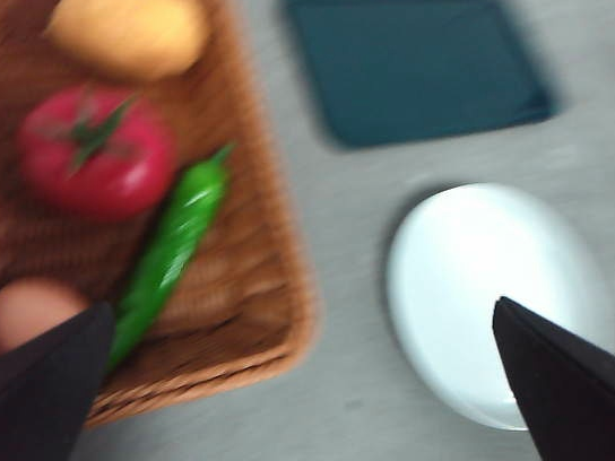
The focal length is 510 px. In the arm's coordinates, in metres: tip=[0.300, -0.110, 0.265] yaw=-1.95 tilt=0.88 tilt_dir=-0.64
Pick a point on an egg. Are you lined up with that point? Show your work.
Egg: at (29, 305)
Going straight down, the gripper lands at: (212, 394)
Error right in the picture ~ -0.098 m
Error up in the picture ~ 0.043 m
Picture right, in the arm's axes = (cos(yaw), sin(yaw)) = (cos(-1.95), sin(-1.95)) = (-0.370, -0.929)
Picture up, in the arm's axes = (-sin(yaw), cos(yaw)) = (0.929, -0.370)
Move = error right * picture right + error up * picture up = -0.098 * (-0.370, -0.929) + 0.043 * (0.929, -0.370) = (0.076, 0.075) m
New position = tip + move = (0.300, -0.110) + (0.076, 0.075) = (0.376, -0.035) m
Length of the move = sqrt(0.076**2 + 0.075**2) = 0.107 m
Lined up (within 0.02 m)? 0.107 >= 0.02, so no
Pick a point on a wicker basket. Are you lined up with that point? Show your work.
Wicker basket: at (235, 325)
Going straight down, the gripper lands at: (212, 394)
Error right in the picture ~ 0.015 m
Error up in the picture ~ 0.045 m
Picture right, in the arm's axes = (cos(yaw), sin(yaw)) = (cos(-1.95), sin(-1.95)) = (-0.370, -0.929)
Picture up, in the arm's axes = (-sin(yaw), cos(yaw)) = (0.929, -0.370)
Move = error right * picture right + error up * picture up = 0.015 * (-0.370, -0.929) + 0.045 * (0.929, -0.370) = (0.036, -0.031) m
New position = tip + move = (0.300, -0.110) + (0.036, -0.031) = (0.336, -0.141) m
Length of the move = sqrt(0.036**2 + (-0.031)**2) = 0.048 m
Lined up (within 0.02 m)? 0.048 >= 0.02, so no
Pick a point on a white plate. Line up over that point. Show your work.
White plate: at (479, 243)
Going straight down, the gripper lands at: (212, 394)
Error right in the picture ~ 0.218 m
Error up in the picture ~ 0.128 m
Picture right, in the arm's axes = (cos(yaw), sin(yaw)) = (cos(-1.95), sin(-1.95)) = (-0.370, -0.929)
Picture up, in the arm's axes = (-sin(yaw), cos(yaw)) = (0.929, -0.370)
Move = error right * picture right + error up * picture up = 0.218 * (-0.370, -0.929) + 0.128 * (0.929, -0.370) = (0.038, -0.250) m
New position = tip + move = (0.300, -0.110) + (0.038, -0.250) = (0.338, -0.360) m
Length of the move = sqrt(0.038**2 + (-0.250)**2) = 0.253 m
Lined up to begin with (within 0.02 m)? 0.253 >= 0.02, so no
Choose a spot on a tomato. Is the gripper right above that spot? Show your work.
Tomato: at (97, 153)
Going straight down, the gripper lands at: (212, 394)
Error right in the picture ~ -0.076 m
Error up in the picture ~ 0.121 m
Picture right, in the arm's axes = (cos(yaw), sin(yaw)) = (cos(-1.95), sin(-1.95)) = (-0.370, -0.929)
Picture up, in the arm's axes = (-sin(yaw), cos(yaw)) = (0.929, -0.370)
Move = error right * picture right + error up * picture up = -0.076 * (-0.370, -0.929) + 0.121 * (0.929, -0.370) = (0.141, 0.026) m
New position = tip + move = (0.300, -0.110) + (0.141, 0.026) = (0.441, -0.084) m
Length of the move = sqrt(0.141**2 + 0.026**2) = 0.143 m
Lined up (within 0.02 m)? 0.143 >= 0.02, so no
